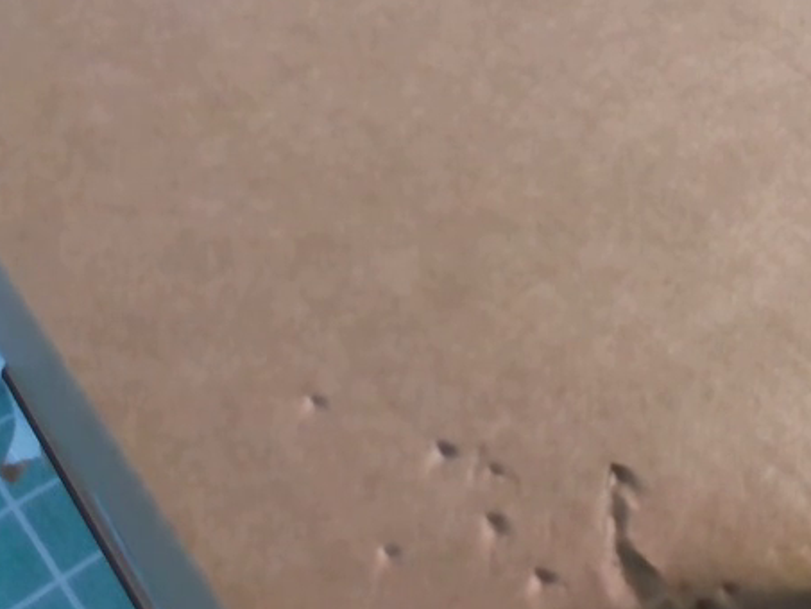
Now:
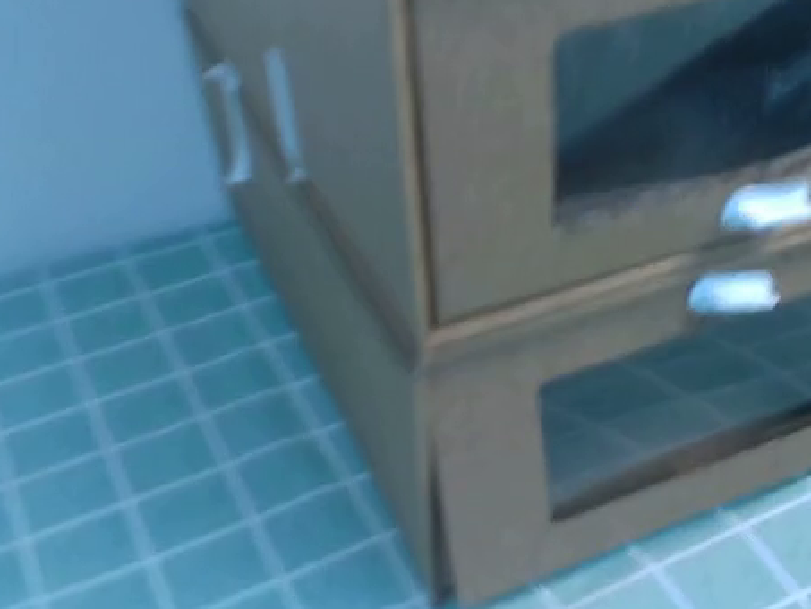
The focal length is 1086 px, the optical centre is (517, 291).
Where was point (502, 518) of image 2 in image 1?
out of view
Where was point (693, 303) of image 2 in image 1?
out of view
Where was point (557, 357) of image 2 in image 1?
out of view
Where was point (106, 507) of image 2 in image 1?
out of view
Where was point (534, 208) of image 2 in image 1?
out of view
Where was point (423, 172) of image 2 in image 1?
out of view
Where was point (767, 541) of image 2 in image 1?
out of view
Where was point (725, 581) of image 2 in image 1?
out of view
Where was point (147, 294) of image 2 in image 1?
out of view
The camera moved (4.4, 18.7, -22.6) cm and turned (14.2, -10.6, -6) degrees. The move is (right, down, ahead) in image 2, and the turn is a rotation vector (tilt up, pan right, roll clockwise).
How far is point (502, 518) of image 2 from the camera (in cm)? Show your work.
Same point in image 1: out of view, so can't triangulate
Depth ≈ 46.1 cm
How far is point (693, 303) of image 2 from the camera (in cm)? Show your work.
Same point in image 1: out of view, so can't triangulate
Depth ≈ 44.8 cm
